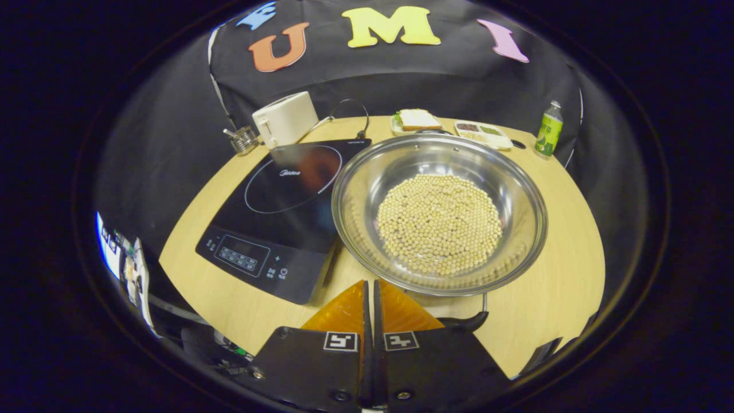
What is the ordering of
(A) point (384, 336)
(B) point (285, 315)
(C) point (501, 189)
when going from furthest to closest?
(C) point (501, 189), (B) point (285, 315), (A) point (384, 336)

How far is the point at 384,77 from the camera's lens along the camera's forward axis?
53.3 centimetres

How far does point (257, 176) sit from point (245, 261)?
0.210 m

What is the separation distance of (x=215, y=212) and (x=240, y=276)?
283 mm

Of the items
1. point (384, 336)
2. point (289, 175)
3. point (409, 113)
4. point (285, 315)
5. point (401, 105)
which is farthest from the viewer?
point (401, 105)

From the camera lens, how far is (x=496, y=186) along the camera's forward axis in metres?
0.242

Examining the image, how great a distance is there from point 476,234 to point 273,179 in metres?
0.345

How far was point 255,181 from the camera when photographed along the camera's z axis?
30.9 cm

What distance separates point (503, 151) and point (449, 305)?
435mm

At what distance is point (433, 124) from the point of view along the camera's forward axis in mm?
422

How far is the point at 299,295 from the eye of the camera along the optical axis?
163 mm

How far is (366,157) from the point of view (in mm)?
280

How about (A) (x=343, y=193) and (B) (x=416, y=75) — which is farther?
(B) (x=416, y=75)

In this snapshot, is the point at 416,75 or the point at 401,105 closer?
the point at 416,75

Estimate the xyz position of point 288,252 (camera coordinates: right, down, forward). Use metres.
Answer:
(-0.094, 0.056, 0.199)

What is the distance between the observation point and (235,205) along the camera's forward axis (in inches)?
10.68

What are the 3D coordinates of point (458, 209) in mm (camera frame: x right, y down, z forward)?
(131, -3, 247)

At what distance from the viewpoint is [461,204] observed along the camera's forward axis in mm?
251

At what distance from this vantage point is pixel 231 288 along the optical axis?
21.1 centimetres

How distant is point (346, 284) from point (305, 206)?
0.424ft

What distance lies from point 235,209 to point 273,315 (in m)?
0.207

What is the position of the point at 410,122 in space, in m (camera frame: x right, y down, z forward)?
(0.115, -0.271, 0.439)

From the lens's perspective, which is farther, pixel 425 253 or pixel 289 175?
pixel 289 175
